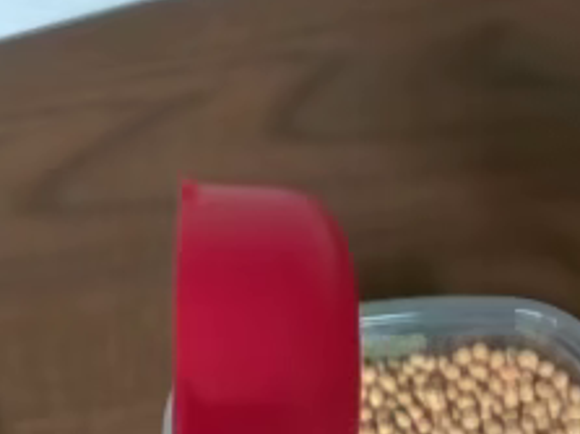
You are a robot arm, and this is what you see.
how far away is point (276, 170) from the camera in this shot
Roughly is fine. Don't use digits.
forty-two centimetres

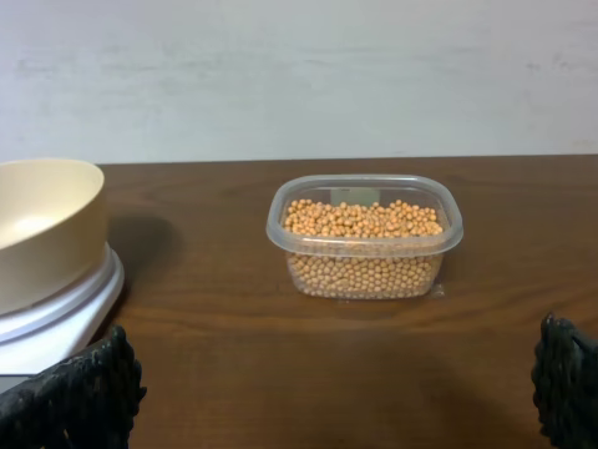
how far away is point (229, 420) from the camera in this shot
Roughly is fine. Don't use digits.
twenty-seven centimetres

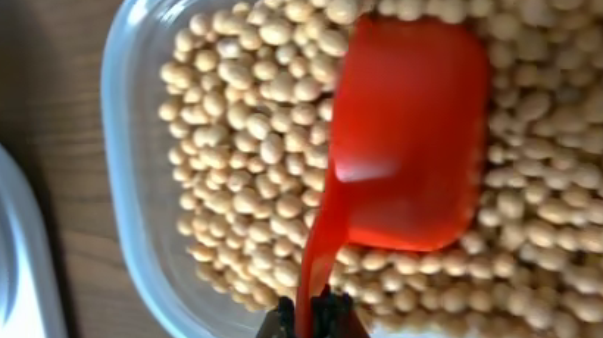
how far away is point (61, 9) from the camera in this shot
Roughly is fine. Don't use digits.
twenty-four centimetres

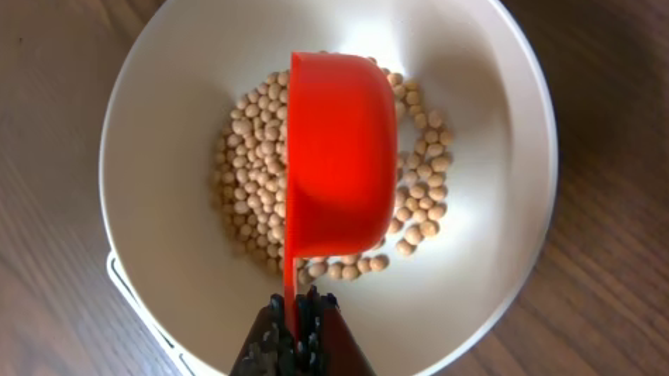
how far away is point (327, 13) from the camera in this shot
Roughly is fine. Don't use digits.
twenty centimetres

